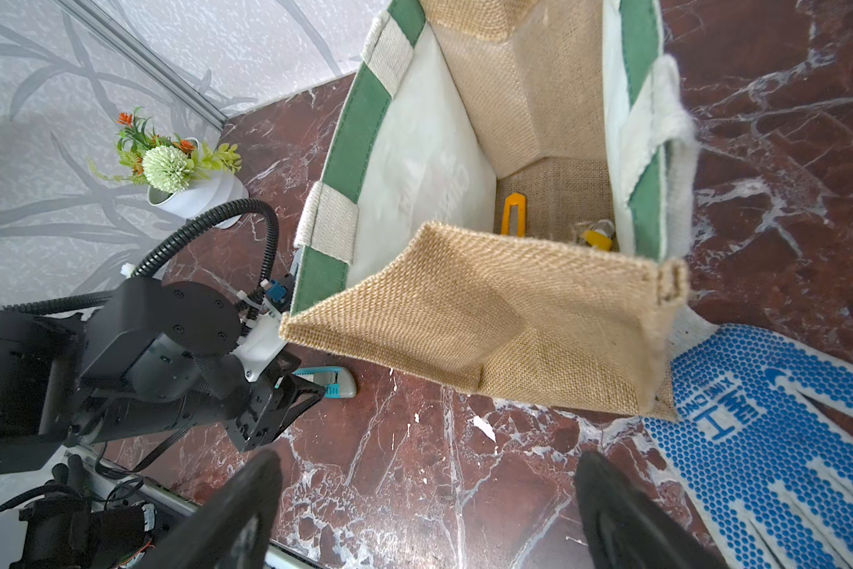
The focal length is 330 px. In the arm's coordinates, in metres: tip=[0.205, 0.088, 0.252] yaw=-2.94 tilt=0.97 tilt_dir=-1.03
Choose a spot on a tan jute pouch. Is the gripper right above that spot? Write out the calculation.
Tan jute pouch: at (502, 329)
Where the gripper would land: (546, 447)
Gap right in the image ≈ -0.008 m
Gap up in the image ≈ 0.075 m
Image right, in the arm's axes = (cos(yaw), sin(yaw)) = (cos(-2.94), sin(-2.94)) = (-0.980, -0.200)
Image up, in the arm's axes = (-sin(yaw), cos(yaw)) = (0.200, -0.980)
Move = gap right * image right + gap up * image up = -0.008 * (-0.980, -0.200) + 0.075 * (0.200, -0.980) = (0.023, -0.072) m
New position = tip + move = (0.205, 0.088) + (0.023, -0.072) = (0.228, 0.016) m
Length of the move = sqrt(0.023^2 + (-0.072)^2) = 0.076 m
Lined up (within 0.02 m)? 0.076 >= 0.02, so no
